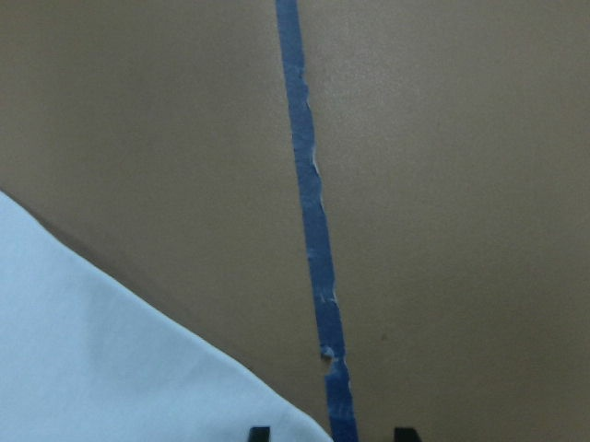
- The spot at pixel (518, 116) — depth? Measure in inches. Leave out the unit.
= 7.2
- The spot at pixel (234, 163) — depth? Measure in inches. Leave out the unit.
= 7.5
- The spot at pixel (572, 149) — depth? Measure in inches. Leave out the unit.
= 7.1
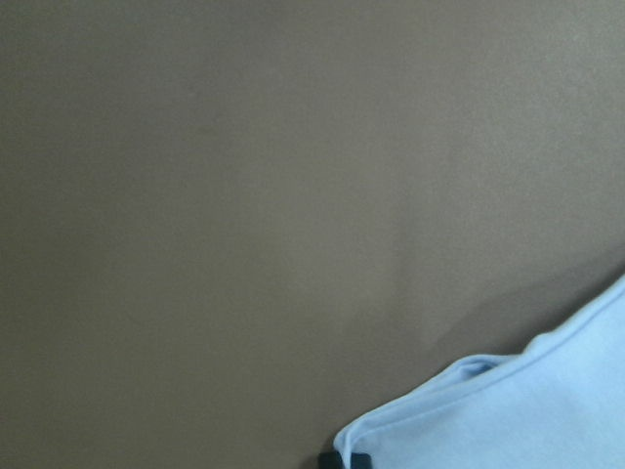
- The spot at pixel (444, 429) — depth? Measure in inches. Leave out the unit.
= 6.1
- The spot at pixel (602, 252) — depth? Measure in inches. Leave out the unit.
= 6.7
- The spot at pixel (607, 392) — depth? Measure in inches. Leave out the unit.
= 6.2
